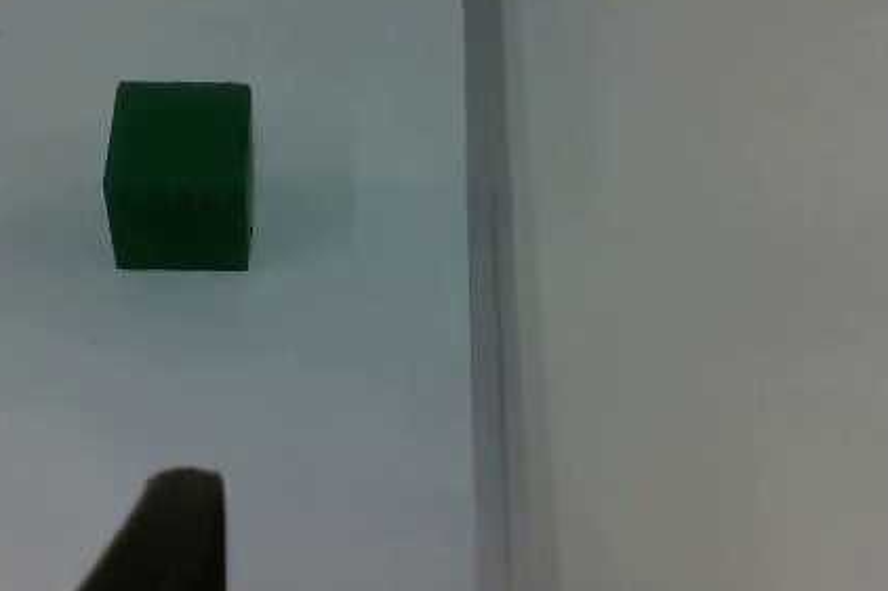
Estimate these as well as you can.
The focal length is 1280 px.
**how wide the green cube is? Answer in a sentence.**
Measured across, the green cube comes to 2.0 inches.

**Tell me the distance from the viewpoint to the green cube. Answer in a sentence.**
The camera sees the green cube at a depth of 17.1 inches.

